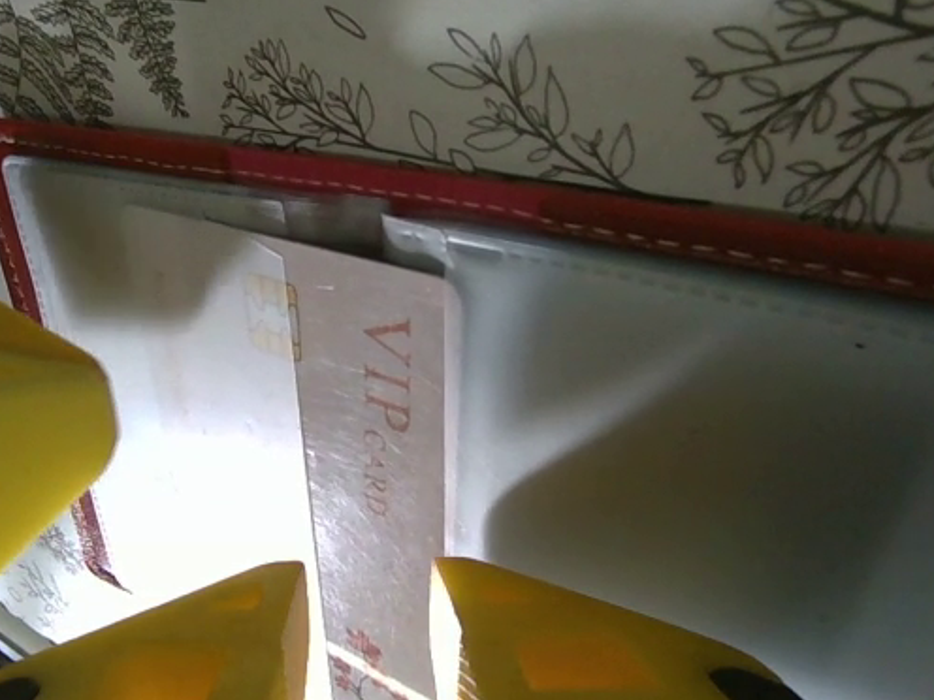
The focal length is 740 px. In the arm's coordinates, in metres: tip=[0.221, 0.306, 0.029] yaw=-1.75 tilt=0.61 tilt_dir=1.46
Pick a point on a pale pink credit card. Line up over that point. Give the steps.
Pale pink credit card: pixel (385, 431)
Spot straight below the gripper: (426, 530)
Offset right in the picture ≈ -0.007 m
Offset up in the picture ≈ 0.015 m
Picture right, in the arm's axes = (cos(yaw), sin(yaw)) = (cos(-1.75), sin(-1.75)) = (-0.178, -0.984)
Picture up, in the arm's axes = (-sin(yaw), cos(yaw)) = (0.984, -0.178)
Move = offset right × picture right + offset up × picture up = -0.007 × (-0.178, -0.984) + 0.015 × (0.984, -0.178) = (0.016, 0.004) m
Goal = tip + move = (0.221, 0.306) + (0.016, 0.004) = (0.237, 0.310) m
Distance to move = √(0.016² + 0.004²) = 0.016 m
Lined up to begin with (within 0.02 m)? 0.016 < 0.02, so yes
